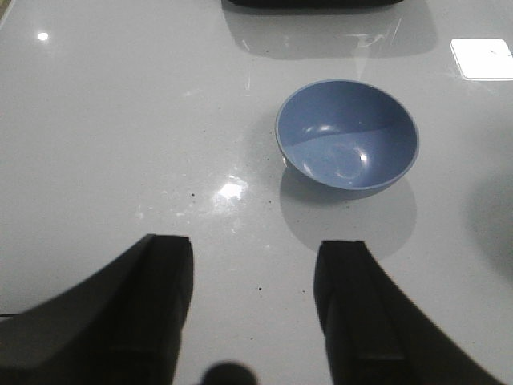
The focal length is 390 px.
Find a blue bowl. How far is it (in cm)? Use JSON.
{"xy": [345, 132], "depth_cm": 43.2}
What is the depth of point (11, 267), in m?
0.353
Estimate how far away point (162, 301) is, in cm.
8.8
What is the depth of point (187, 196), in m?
0.394
